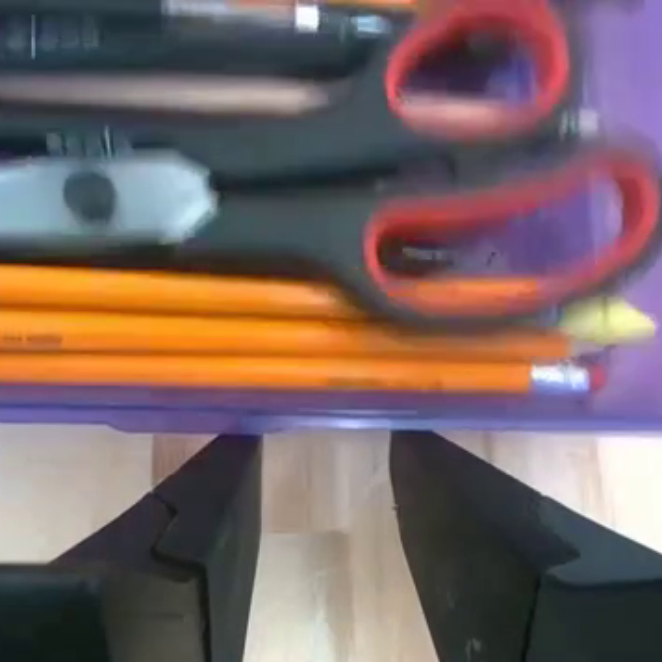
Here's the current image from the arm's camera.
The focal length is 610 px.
For alignment with the scissors at (238, 193), how much vertical motion in the tool frame does the gripper need, in mm? Roughly is fine.
=> Up by 43 mm.
Which way should the end effector shift to line up with the scissors at (238, 193), left or right?
=> Left.
